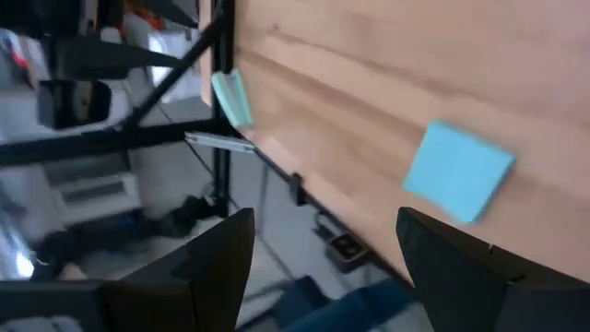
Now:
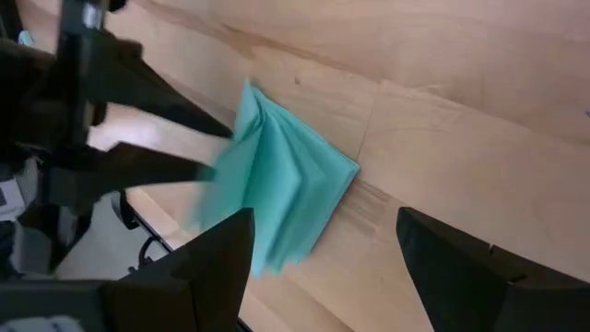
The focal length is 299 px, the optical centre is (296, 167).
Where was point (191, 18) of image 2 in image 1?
[402, 73]
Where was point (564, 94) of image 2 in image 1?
out of view
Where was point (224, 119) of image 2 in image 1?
[416, 132]
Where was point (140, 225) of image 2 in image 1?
[308, 203]
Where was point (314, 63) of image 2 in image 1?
[494, 104]
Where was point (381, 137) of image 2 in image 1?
[536, 146]
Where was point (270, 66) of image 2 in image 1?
[460, 104]
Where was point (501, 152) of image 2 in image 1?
out of view
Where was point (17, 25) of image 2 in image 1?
[231, 63]
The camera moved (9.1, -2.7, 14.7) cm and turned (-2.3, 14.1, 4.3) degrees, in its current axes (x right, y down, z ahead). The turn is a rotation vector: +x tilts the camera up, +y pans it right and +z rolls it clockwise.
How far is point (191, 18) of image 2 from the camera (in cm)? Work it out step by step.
In image 1: (402, 73)
Lens distortion: small
Without the rotation = (402, 73) rotated by (2.3, -14.1, -4.3) degrees = (318, 60)
Parallax in x = 318 − 191 = 127 px
Pixels from centre = 318 − 296 = 22 px
Depth = (focal length × move right − pixels from centre × move ahead) ÷ parallax = (299 × 9.1 − 22 × 14.7) ÷ 127 = (2720.9 − 323.4) ÷ 127 = 2397.5 ÷ 127 = 18.9 cm
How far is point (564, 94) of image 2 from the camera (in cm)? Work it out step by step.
In image 1: out of view, so can't triangulate
Estimated depth ≈ 8.8 cm
